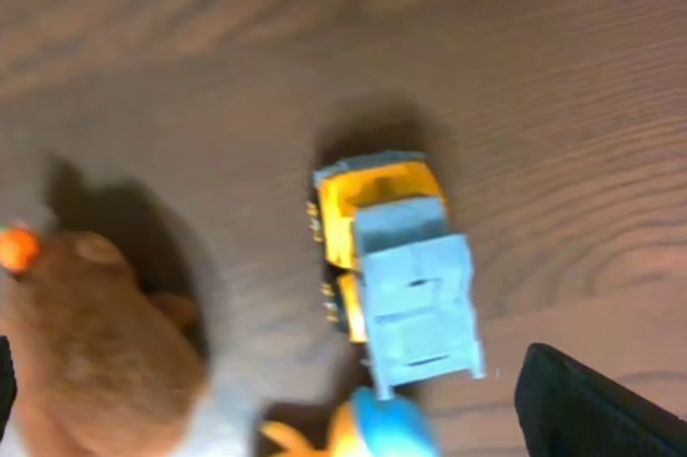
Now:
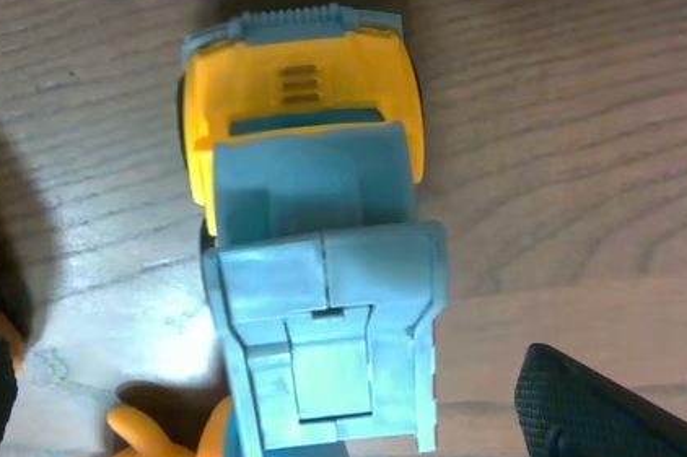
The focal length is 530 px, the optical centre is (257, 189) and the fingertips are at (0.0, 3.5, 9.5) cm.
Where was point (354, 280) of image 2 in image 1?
[429, 264]
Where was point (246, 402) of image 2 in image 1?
[378, 353]
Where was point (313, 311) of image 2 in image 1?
[410, 282]
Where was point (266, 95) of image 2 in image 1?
[369, 192]
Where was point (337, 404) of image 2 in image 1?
[427, 352]
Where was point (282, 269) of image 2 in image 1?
[395, 262]
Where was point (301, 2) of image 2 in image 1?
[372, 151]
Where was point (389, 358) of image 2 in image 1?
[450, 321]
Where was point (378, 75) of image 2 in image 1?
[420, 179]
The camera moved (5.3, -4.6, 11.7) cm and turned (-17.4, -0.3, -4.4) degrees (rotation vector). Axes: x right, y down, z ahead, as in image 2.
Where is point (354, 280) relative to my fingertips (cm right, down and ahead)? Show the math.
Same point in image 1: (429, 264)
Lens distortion: small
With the camera's turn undone = (429, 264) rotated by (17.4, 0.3, 4.4) degrees = (432, 115)
Shift in y = 115 − 280 = -165 px
Pixels from centre = 115 − 189 = -74 px
Depth = (focal length × move down − pixels from centre × move ahead) / shift = (530 × (-4.6) − (-74) × 11.7) / (-165) = (-2438 − (-865.8)) / (-165) = -1572.2 / (-165) = 9.5 cm
Right of the camera = (x − centre x) × depth / focal length = (354 − 257) × 9.5 / 530 = 1.7 cm
Down from the camera = (y − centre y) × depth / focal length = (280 − 189) × 9.5 / 530 = 1.6 cm
Offset = (right, down, depth) − fingertips = (1.7, 1.6, 9.5) − (0.0, 3.5, 9.5) = (1.7, -1.9, 0.0) cm
Between the fingers? maybe
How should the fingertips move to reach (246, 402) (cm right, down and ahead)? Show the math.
Same point in image 1: (378, 353)
Lens distortion: small
With the camera's turn undone = (378, 353) rotated by (17.4, 0.3, 4.4) degrees = (369, 196)
Shift in y = 196 − 402 = -206 px
Pixels from centre = 196 − 189 = 7 px
Depth = (focal length × move down − pixels from centre × move ahead) / shift = (530 × (-4.6) − 7 × 11.7) / (-206) = (-2438 − 81.9) / (-206) = -2519.9 / (-206) = 12.2 cm
Right of the camera = (x − centre x) × depth / focal length = (246 − 257) × 12.2 / 530 = -0.3 cm
Down from the camera = (y − centre y) × depth / focal length = (402 − 189) × 12.2 / 530 = 4.9 cm
Offset = (right, down, depth) − fingertips = (-0.3, 4.9, 12.2) − (0.0, 3.5, 9.5) = (-0.3, 1.4, 2.7) cm
Between the fingers? no
